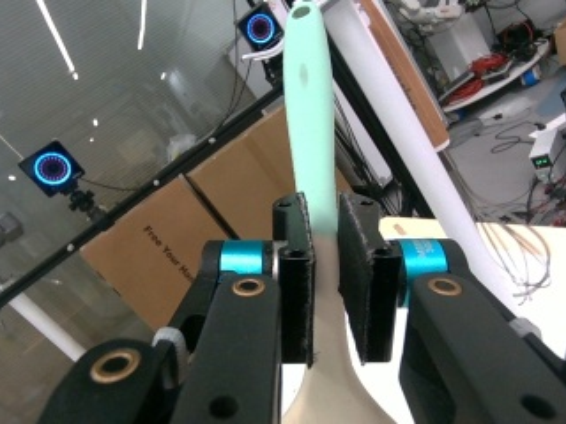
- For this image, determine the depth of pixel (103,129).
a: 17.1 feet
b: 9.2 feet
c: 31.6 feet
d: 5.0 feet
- b
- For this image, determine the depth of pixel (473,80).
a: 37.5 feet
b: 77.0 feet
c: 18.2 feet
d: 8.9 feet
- d
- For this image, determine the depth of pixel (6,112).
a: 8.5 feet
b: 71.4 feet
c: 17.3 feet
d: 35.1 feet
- a
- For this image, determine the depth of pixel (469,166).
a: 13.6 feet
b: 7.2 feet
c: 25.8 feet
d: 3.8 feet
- b
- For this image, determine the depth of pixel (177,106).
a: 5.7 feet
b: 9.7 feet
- b
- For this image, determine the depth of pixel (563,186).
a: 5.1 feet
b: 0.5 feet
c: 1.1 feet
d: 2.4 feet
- a
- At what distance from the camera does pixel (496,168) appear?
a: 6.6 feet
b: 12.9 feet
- a
